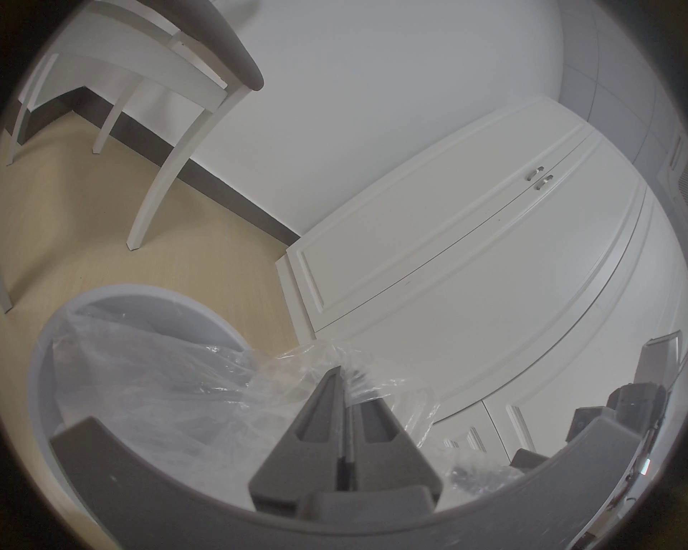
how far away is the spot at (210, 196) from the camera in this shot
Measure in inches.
24.7in

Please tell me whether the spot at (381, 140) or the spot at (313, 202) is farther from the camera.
The spot at (313, 202)

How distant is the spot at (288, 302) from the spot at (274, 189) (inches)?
19.7in

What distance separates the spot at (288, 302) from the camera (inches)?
28.6in

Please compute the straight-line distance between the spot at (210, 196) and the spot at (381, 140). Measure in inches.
31.3in

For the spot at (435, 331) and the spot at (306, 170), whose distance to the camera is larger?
The spot at (306, 170)

